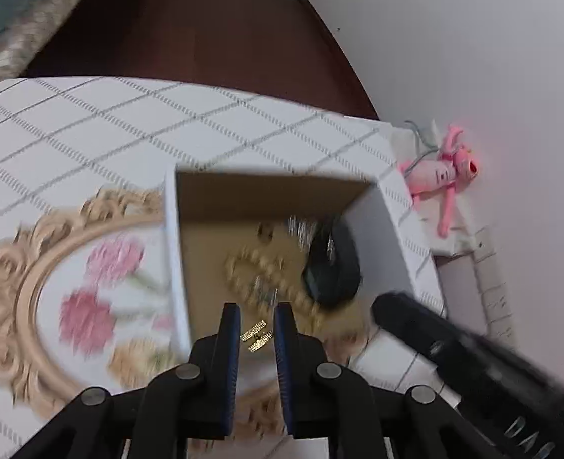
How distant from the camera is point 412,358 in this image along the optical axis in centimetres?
27.1

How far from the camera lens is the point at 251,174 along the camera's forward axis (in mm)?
204

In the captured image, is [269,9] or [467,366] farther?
[269,9]

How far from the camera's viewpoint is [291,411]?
0.223 feet

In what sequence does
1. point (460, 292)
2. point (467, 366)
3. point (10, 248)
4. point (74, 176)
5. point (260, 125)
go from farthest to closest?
point (460, 292) → point (260, 125) → point (74, 176) → point (10, 248) → point (467, 366)

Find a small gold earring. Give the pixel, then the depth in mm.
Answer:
[256,338], 218 mm

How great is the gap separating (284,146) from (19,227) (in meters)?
0.27

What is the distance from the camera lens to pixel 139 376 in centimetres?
17.4

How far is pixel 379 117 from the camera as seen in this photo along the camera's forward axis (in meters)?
1.14

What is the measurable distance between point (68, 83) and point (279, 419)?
383 millimetres

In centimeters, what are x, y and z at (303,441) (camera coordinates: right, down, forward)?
(2.0, 16.3, 19.6)

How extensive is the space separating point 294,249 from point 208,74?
964 millimetres

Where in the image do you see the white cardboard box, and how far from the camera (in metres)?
(173, 262), 0.153 metres

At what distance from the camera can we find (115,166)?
234mm

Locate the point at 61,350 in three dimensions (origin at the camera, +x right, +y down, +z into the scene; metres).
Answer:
(-0.147, 0.083, 0.157)

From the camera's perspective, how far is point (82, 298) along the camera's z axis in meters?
0.18

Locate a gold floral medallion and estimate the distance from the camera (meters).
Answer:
(51,292), 0.170 meters

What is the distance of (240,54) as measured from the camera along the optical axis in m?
1.12

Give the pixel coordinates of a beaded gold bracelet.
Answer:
(267,277)

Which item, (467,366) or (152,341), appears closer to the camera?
(467,366)

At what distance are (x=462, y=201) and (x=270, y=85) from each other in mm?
800
